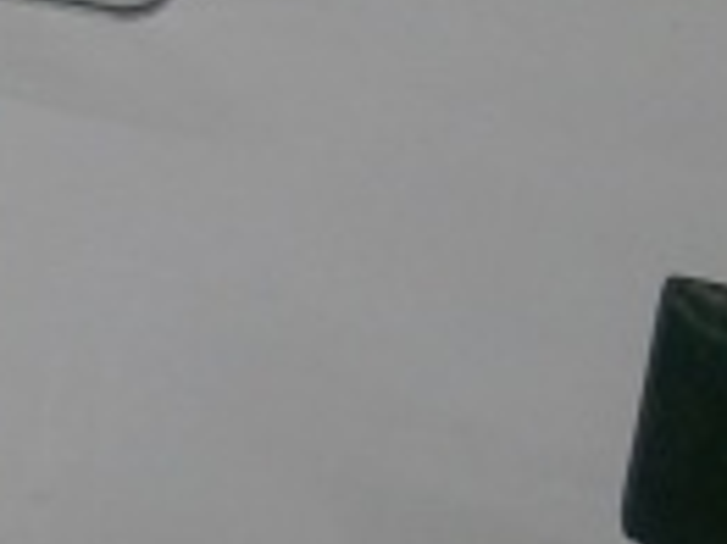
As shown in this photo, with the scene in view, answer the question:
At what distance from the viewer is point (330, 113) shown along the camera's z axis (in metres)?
0.26

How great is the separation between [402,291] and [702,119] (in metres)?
0.07

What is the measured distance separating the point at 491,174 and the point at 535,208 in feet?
0.04

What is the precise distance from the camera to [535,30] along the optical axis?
27.6cm

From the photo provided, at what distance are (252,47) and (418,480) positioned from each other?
12.7cm

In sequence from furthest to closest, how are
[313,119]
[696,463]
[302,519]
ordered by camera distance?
[313,119] > [302,519] > [696,463]

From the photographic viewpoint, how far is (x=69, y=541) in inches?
6.82

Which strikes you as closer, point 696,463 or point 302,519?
point 696,463

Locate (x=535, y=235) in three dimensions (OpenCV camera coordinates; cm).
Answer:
(2.9, -0.6, 22.5)

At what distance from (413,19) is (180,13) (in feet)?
0.18

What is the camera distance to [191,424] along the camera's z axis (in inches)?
7.52

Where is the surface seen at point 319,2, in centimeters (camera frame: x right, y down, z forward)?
(-1.2, -6.3, 28.9)

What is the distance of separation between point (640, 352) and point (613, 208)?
36 mm

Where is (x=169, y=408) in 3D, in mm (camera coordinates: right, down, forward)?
(-32, 22, 194)

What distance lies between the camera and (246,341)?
20.6cm

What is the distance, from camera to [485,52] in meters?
0.27

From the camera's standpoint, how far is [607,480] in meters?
0.18

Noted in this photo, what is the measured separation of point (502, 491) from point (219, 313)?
5.8 cm

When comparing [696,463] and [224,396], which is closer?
[696,463]

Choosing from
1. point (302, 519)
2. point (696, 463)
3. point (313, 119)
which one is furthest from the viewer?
point (313, 119)

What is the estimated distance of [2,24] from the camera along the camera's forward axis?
0.29 m

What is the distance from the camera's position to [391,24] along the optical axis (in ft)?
0.92
